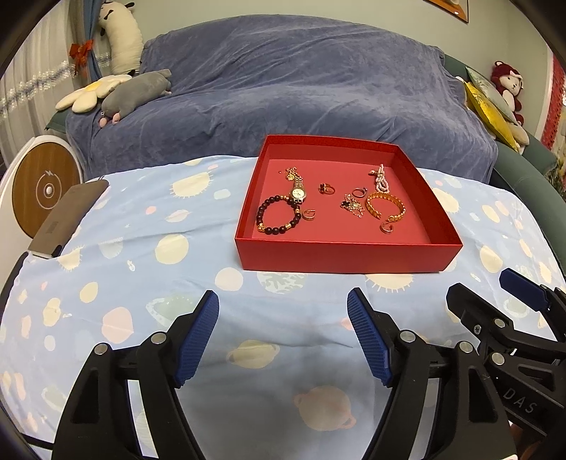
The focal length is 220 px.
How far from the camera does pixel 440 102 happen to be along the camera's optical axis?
805mm

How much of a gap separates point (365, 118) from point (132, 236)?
2.635 feet

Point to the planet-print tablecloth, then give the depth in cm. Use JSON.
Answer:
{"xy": [149, 255], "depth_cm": 23.1}

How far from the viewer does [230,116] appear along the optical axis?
69.0 centimetres

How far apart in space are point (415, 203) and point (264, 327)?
0.892 feet

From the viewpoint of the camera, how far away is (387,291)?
205mm

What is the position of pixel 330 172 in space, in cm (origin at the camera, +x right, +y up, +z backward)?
(7.7, 10.8, -34.7)

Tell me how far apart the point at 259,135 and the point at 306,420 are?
797 mm

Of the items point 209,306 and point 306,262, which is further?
point 306,262

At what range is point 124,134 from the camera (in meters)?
0.683

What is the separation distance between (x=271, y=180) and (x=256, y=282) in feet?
0.582

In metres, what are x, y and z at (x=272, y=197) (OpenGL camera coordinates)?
(-0.016, 0.054, -0.294)

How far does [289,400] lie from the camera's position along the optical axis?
0.458 feet

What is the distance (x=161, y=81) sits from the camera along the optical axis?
0.819 m

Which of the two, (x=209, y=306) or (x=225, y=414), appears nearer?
(x=209, y=306)

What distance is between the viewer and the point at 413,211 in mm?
284

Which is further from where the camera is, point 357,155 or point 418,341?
point 357,155

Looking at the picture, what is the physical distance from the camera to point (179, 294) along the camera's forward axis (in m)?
0.200
